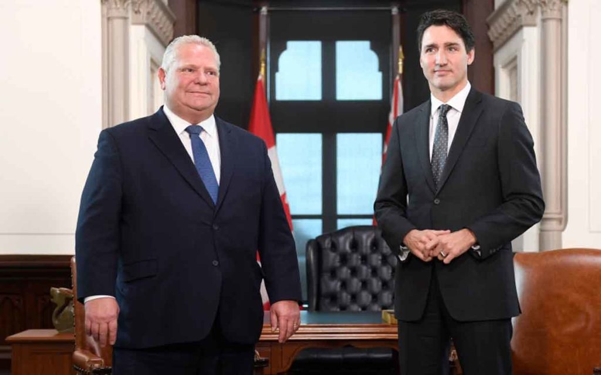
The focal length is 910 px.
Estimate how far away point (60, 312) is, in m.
3.986
